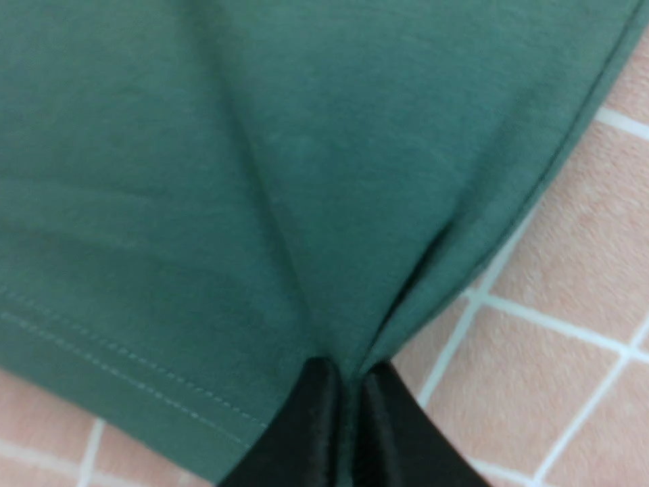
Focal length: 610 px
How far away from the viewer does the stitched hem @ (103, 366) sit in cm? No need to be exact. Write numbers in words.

Fifteen centimetres.

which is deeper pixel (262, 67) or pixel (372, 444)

Pixel (262, 67).

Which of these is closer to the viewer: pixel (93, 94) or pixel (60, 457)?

Pixel (93, 94).

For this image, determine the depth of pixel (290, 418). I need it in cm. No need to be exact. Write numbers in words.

Nine centimetres.

